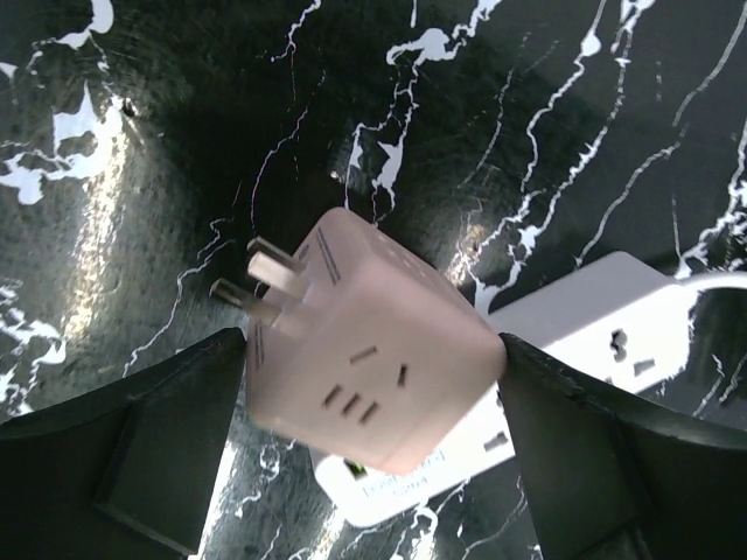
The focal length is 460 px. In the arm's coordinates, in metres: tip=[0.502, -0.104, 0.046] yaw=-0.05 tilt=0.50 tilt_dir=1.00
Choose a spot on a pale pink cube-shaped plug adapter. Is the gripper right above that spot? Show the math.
Pale pink cube-shaped plug adapter: pixel (374, 385)
Going straight down, the gripper lands at: (369, 343)
Gap right in the image ≈ -0.006 m
Gap up in the image ≈ 0.005 m (as if seen from straight overhead; perspective puts the point's pixel below the landing spot)
Image right, in the arm's axes = (cos(yaw), sin(yaw)) = (cos(-0.05), sin(-0.05)) = (0.999, -0.050)
Image up, in the arm's axes = (-sin(yaw), cos(yaw)) = (0.050, 0.999)
Move = gap right × image right + gap up × image up = -0.006 × (0.999, -0.050) + 0.005 × (0.050, 0.999) = (-0.006, 0.005) m
New position = tip + move = (0.502, -0.104) + (-0.006, 0.005) = (0.496, -0.099) m
Length of the move = √((-0.006)² + 0.005²) = 0.008 m
Lined up (within 0.02 m)? 0.008 < 0.02, so yes
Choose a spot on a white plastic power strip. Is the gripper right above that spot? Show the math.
White plastic power strip: pixel (614, 333)
Going straight down, the gripper lands at: (369, 343)
Gap right in the image ≈ 0.098 m
Gap up in the image ≈ -0.009 m (as if seen from straight overhead; perspective puts the point's pixel above the landing spot)
Image right, in the arm's axes = (cos(yaw), sin(yaw)) = (cos(-0.05), sin(-0.05)) = (0.999, -0.050)
Image up, in the arm's axes = (-sin(yaw), cos(yaw)) = (0.050, 0.999)
Move = gap right × image right + gap up × image up = 0.098 × (0.999, -0.050) + (-0.009) × (0.050, 0.999) = (0.097, -0.014) m
New position = tip + move = (0.502, -0.104) + (0.097, -0.014) = (0.599, -0.118) m
Length of the move = √(0.097² + (-0.014)²) = 0.098 m
Lined up (within 0.02 m)? 0.098 ≥ 0.02, so no
